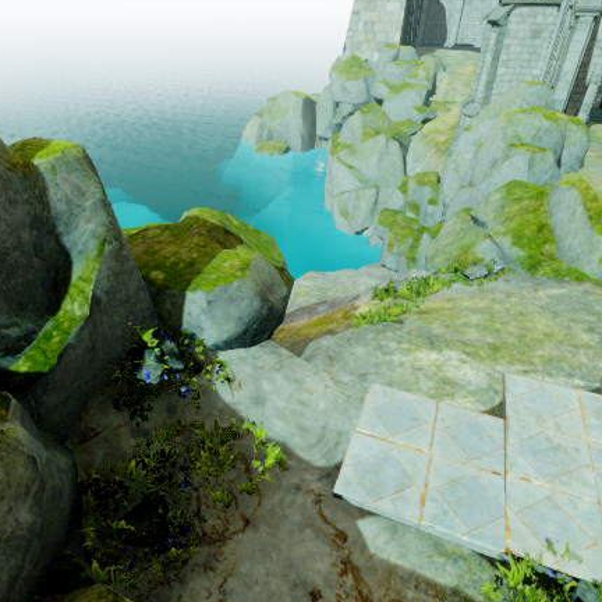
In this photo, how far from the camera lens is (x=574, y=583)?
5316 millimetres

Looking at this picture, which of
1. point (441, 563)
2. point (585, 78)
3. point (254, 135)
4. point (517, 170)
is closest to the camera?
point (441, 563)

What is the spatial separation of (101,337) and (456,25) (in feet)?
201

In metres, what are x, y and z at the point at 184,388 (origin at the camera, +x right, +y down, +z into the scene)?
(-1.79, 1.33, 6.68)

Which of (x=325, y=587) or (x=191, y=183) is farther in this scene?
(x=191, y=183)

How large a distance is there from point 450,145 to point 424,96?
1525 cm

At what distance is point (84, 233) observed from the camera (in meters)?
5.66

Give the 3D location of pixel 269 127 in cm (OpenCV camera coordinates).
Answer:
(-357, -1900, 4883)

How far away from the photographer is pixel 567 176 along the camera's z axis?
1928cm

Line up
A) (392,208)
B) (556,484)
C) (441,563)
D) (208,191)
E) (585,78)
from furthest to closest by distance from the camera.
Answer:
(208,191)
(392,208)
(585,78)
(556,484)
(441,563)

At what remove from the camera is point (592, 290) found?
451 inches

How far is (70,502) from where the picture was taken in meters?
4.80

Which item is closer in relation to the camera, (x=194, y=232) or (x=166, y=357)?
(x=166, y=357)

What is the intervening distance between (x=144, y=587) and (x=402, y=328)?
6677 millimetres

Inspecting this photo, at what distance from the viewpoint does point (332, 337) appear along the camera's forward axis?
9145mm

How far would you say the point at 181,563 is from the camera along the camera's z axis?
210 inches

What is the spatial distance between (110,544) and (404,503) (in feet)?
12.5

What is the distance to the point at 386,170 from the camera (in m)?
31.1

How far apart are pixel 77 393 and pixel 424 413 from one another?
5323 mm

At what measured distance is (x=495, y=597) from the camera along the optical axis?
17.1ft

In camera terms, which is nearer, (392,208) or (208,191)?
(392,208)

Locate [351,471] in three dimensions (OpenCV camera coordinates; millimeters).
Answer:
(718, 2480, 6533)

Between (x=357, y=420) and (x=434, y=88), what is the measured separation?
4297cm
